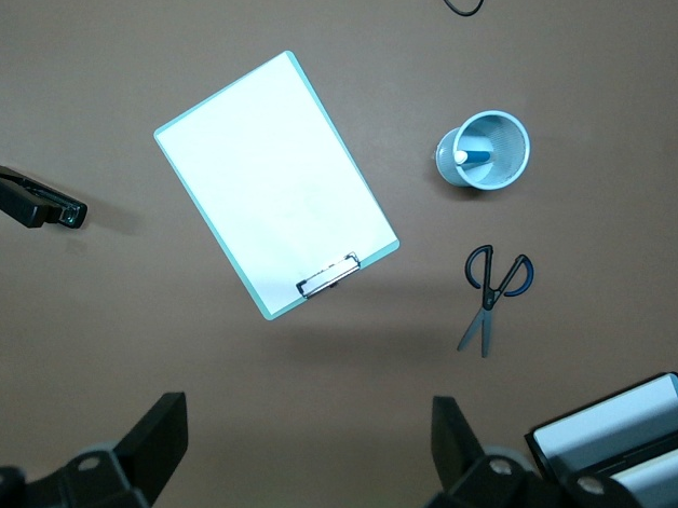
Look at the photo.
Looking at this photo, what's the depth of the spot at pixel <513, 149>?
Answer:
50.3 centimetres.
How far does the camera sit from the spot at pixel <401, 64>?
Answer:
56.1 centimetres.
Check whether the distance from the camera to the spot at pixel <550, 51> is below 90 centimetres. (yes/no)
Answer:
Yes.
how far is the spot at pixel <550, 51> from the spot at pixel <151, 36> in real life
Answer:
53.8 centimetres.
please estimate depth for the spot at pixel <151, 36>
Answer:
56.1 centimetres.
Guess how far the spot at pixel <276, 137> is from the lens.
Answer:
57.3 centimetres.
